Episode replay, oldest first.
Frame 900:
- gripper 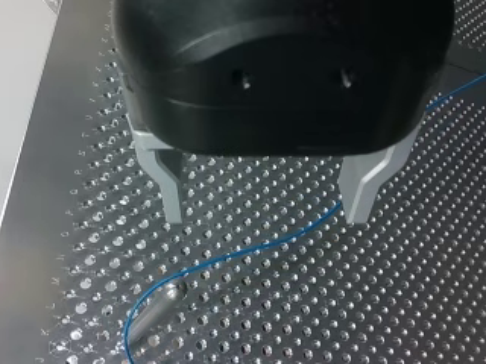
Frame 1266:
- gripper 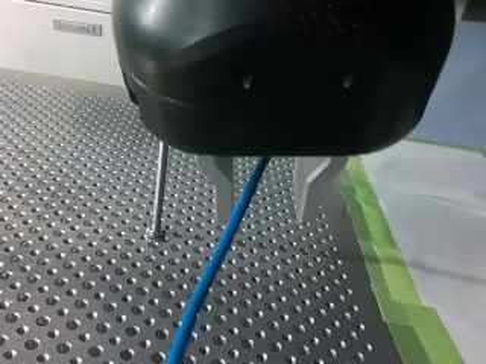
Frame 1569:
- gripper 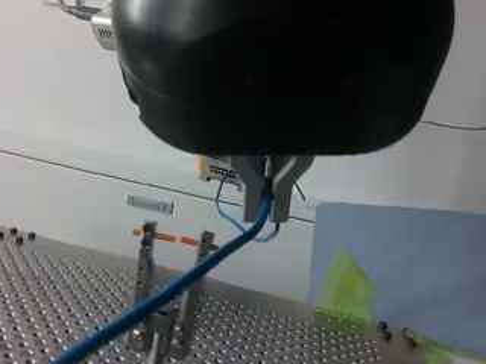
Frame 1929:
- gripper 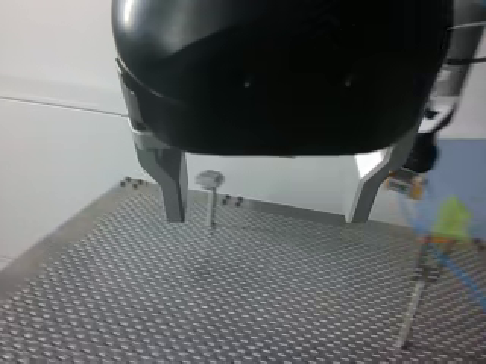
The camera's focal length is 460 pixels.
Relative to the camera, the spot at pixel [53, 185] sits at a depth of 166.6 cm.
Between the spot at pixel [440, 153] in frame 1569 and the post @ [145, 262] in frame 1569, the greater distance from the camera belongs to the spot at pixel [440, 153] in frame 1569.
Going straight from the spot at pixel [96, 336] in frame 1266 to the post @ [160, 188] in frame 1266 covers 13.7 cm.
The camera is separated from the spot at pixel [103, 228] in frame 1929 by 84.6 cm.
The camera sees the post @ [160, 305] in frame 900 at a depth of 24.6 cm.
